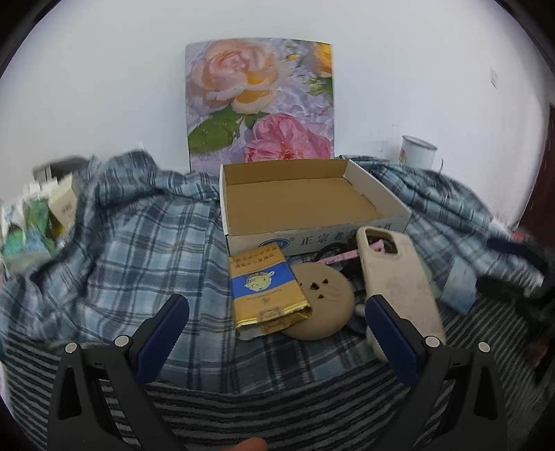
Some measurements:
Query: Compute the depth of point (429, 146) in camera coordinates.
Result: 43.3 centimetres
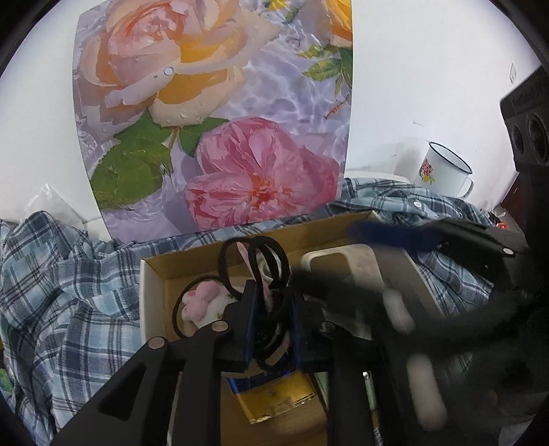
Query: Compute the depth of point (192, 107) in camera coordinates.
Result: 15.7 centimetres
